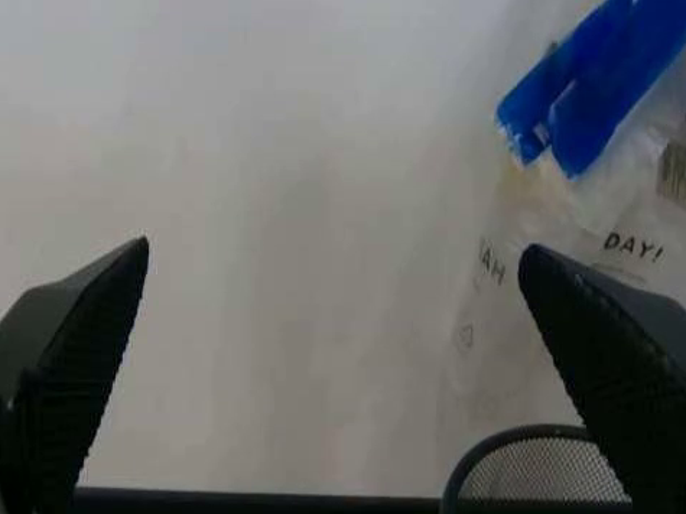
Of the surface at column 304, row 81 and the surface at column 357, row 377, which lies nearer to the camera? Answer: the surface at column 304, row 81
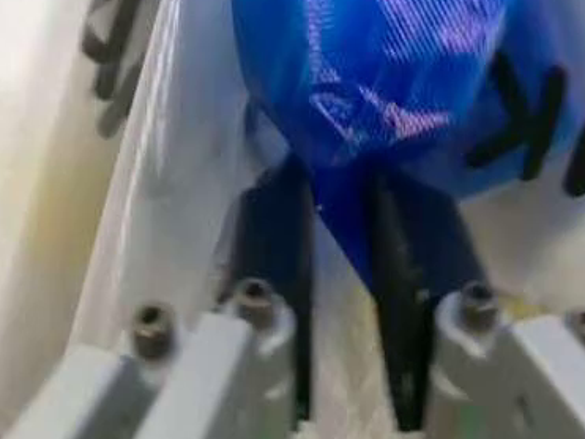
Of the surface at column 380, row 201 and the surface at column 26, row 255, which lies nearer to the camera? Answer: the surface at column 380, row 201
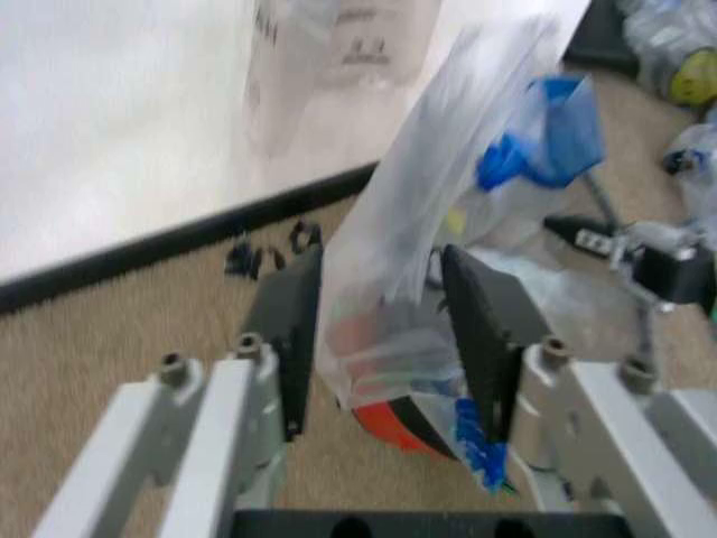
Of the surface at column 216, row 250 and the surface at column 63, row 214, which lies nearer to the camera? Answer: the surface at column 63, row 214
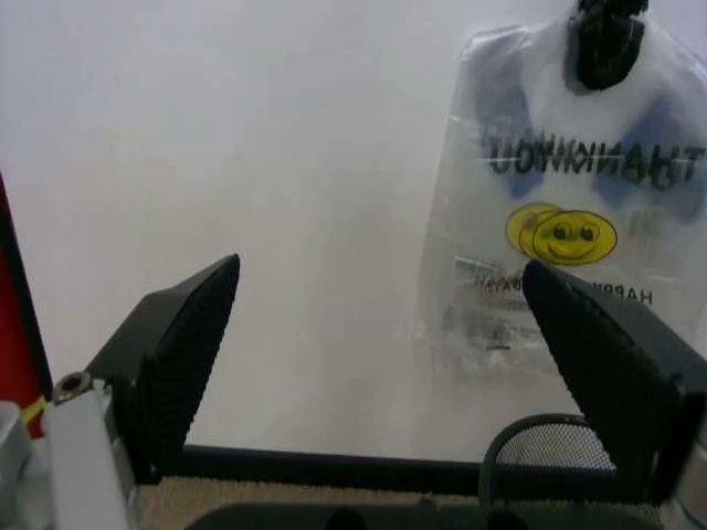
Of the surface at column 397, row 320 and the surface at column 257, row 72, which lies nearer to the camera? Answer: the surface at column 257, row 72
